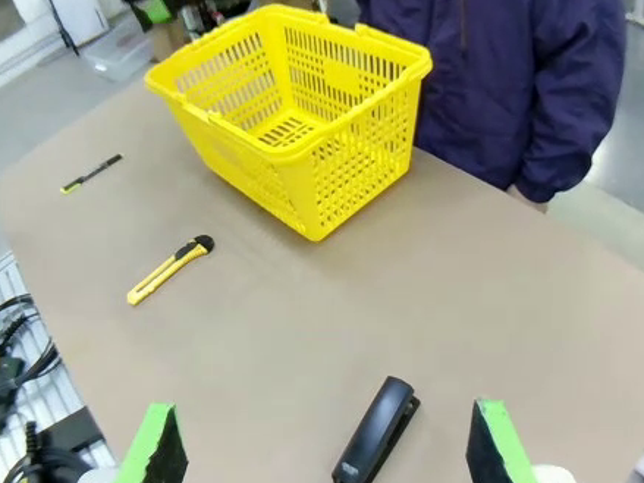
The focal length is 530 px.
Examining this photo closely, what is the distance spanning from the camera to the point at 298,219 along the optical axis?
0.661m

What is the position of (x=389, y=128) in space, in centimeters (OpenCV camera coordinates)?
(8.4, -14.0, 64.6)

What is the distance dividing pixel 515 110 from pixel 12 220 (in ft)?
2.927

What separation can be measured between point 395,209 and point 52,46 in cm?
426.9

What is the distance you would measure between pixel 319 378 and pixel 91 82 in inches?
131.59

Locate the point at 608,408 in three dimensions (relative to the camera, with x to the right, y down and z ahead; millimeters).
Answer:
(298, 173, 480)

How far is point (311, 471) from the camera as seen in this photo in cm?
50.2

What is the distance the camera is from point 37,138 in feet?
9.623

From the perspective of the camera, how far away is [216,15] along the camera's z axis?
10.192ft

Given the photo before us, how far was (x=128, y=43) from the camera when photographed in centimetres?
340.7

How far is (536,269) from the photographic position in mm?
615

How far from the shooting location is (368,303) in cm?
63.0

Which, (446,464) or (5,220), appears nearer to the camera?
(446,464)

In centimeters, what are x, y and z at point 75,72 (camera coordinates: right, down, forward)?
(-179.8, -123.9, 347.8)

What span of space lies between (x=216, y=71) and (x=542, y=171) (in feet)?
1.739

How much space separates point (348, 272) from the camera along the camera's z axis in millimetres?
665

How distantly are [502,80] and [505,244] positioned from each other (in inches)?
9.05

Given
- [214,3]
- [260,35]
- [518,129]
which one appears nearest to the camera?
[518,129]

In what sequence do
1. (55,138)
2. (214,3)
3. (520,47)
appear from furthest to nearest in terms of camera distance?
(214,3), (55,138), (520,47)

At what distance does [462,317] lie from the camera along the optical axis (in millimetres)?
591

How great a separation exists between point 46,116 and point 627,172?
3315 millimetres

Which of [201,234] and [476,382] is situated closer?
[476,382]

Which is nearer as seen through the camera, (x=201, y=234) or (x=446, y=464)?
(x=446, y=464)
